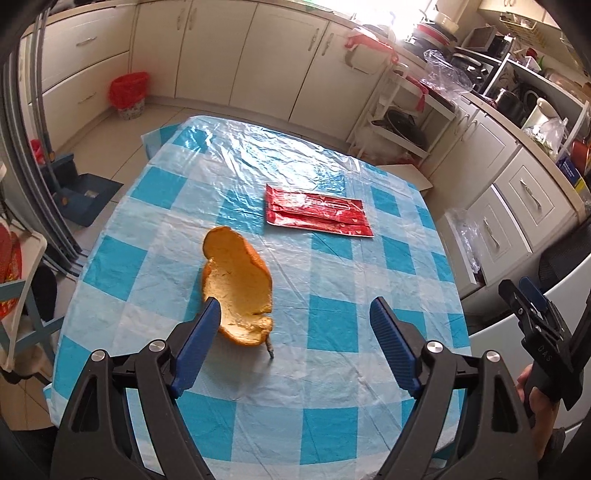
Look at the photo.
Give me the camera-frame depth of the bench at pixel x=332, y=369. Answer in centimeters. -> 18.4cm.
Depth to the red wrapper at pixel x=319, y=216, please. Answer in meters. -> 0.294m.
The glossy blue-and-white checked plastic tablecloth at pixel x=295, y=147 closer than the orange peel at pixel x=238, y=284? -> No.
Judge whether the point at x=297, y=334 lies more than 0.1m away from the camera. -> Yes.
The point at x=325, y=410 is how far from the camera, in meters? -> 0.158m.
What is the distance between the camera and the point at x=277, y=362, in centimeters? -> 17.5cm.
